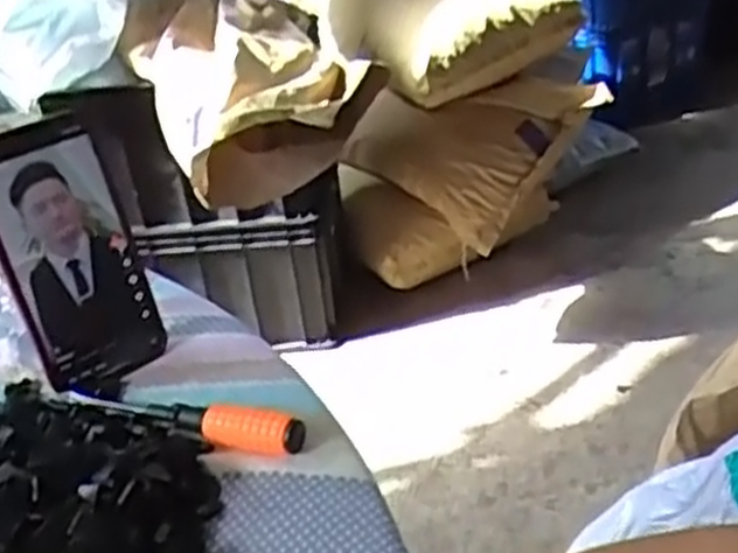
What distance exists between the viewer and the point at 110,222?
22.61 inches

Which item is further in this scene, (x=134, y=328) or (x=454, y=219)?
(x=454, y=219)

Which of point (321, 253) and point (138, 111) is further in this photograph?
point (321, 253)

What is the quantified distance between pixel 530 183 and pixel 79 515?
192.9cm

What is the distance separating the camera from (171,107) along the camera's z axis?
1.684 meters

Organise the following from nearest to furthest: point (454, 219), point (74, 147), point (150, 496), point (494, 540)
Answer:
point (150, 496)
point (74, 147)
point (494, 540)
point (454, 219)

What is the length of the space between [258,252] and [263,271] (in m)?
0.052

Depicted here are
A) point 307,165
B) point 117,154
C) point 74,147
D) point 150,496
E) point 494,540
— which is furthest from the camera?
point 117,154

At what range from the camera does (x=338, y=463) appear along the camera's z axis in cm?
48.4

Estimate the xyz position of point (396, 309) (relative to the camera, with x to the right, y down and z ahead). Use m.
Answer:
(0.067, 0.081, 2.283)

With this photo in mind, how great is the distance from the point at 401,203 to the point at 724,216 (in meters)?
0.859

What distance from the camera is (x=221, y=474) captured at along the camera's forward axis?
1.605 ft

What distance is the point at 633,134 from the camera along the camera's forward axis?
2706 mm

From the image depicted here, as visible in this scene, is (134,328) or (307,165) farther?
(307,165)

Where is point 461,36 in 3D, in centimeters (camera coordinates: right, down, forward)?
(21.3, -55.0, 214.0)

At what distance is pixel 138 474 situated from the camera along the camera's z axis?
17.82 inches

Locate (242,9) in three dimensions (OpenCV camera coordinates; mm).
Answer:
(-265, -559, 1968)

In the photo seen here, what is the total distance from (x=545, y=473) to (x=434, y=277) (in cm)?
77.5

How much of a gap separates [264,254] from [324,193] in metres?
0.252

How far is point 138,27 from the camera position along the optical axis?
1.955 m

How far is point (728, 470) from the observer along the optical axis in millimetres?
1037

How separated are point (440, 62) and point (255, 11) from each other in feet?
1.449

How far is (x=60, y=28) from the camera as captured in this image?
1831 millimetres
